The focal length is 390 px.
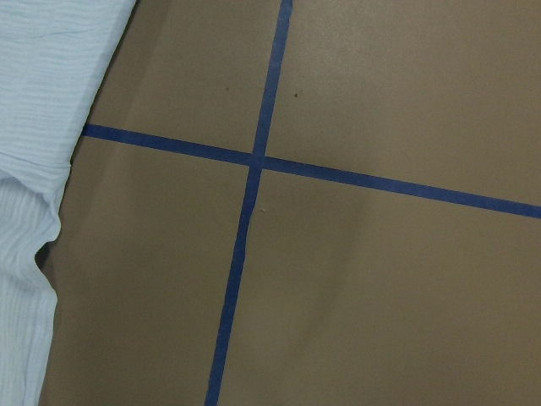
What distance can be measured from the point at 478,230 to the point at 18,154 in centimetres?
35.6

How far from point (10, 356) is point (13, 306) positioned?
37 mm

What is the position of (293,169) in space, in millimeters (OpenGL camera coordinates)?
(17, 25, -307)

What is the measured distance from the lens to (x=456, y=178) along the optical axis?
1.028 ft

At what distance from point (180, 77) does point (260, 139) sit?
79mm

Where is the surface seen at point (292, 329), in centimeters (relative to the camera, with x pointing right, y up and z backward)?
(1.6, -9.9, -30.3)

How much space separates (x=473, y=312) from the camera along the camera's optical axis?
312 mm

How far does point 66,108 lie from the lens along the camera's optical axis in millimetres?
286

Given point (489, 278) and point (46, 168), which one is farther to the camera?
point (489, 278)

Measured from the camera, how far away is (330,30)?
0.312 meters

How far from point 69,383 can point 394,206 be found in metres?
0.283

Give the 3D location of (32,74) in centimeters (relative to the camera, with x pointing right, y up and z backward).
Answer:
(-18.0, 9.6, -29.4)

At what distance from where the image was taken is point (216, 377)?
299 millimetres

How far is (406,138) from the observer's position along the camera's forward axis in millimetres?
312

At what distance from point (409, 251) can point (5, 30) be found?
357 mm

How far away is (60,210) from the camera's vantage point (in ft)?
0.975

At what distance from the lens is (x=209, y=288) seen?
0.301 m

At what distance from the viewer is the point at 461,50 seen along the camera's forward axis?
317 mm

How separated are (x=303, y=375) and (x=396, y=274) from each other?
0.107m

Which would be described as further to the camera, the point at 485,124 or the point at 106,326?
the point at 485,124
